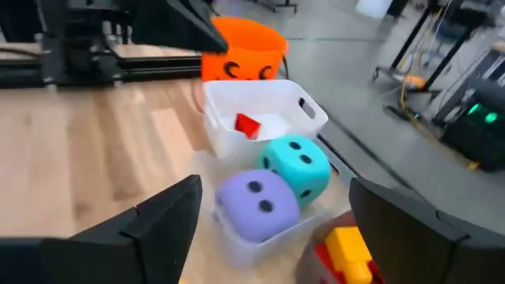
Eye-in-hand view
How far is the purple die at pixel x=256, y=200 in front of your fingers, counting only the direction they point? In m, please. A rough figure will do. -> 0.14
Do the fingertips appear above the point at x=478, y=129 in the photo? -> no
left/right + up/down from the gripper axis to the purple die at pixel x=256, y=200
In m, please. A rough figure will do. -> left 0.01, down 0.10
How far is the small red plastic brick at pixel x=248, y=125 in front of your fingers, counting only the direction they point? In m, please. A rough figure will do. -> 0.34
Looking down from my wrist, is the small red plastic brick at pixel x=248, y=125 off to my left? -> yes
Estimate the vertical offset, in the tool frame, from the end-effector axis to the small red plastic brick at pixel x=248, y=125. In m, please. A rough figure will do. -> down 0.08
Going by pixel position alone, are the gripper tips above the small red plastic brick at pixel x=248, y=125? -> no
